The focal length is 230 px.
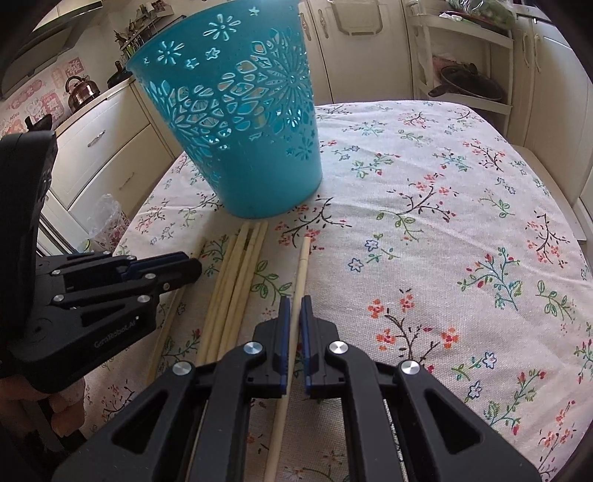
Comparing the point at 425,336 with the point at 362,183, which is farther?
the point at 362,183

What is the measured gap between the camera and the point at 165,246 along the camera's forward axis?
0.651 feet

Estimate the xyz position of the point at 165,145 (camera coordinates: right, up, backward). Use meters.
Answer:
(-0.885, 0.690, -1.227)

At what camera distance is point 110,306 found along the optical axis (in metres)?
0.08

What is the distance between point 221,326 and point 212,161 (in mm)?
109

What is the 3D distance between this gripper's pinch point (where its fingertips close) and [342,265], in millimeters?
39

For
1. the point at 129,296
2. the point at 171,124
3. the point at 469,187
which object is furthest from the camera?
the point at 469,187

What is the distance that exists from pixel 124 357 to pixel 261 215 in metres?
0.17

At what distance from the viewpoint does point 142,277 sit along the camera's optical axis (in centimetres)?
11.3

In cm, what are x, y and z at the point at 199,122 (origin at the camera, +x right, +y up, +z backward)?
(-5.8, 7.5, -11.1)

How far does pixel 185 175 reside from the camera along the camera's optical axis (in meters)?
0.28

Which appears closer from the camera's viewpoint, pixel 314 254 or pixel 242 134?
pixel 242 134

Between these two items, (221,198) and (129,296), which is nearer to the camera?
(129,296)

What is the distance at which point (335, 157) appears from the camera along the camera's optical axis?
0.22 meters

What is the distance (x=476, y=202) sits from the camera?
0.14 m

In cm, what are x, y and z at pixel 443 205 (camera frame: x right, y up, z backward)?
(11.3, 3.4, -14.8)

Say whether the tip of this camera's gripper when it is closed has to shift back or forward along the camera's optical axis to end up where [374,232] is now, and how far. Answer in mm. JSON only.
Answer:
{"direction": "forward", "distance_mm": 21}

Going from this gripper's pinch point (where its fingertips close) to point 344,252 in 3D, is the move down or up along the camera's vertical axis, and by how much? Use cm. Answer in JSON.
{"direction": "up", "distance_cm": 3.4}

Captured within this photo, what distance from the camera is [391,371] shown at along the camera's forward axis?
70 mm

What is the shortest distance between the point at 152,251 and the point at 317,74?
0.98 m

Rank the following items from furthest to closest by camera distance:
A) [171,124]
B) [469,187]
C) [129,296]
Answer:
[469,187] → [171,124] → [129,296]

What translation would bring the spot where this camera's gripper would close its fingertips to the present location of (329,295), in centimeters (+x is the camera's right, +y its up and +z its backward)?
(1.7, 0.9, -0.2)

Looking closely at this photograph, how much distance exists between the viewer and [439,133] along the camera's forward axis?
20.6 cm

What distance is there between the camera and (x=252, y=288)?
147mm

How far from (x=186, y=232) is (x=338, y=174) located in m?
0.15

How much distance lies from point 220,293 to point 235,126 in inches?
4.23

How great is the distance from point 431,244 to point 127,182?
1436 millimetres
